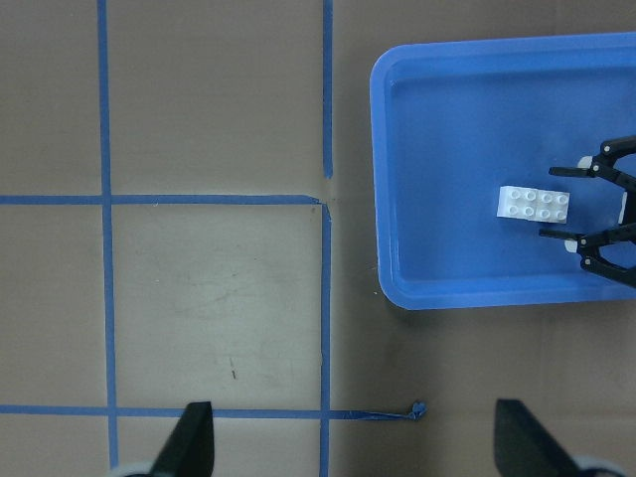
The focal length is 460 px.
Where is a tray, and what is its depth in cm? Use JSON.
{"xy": [473, 118], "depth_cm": 48.8}
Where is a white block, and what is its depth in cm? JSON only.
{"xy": [520, 203], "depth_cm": 47.5}
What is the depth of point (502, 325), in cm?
50.4
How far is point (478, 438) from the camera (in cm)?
51.4
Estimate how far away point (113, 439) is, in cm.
52.8
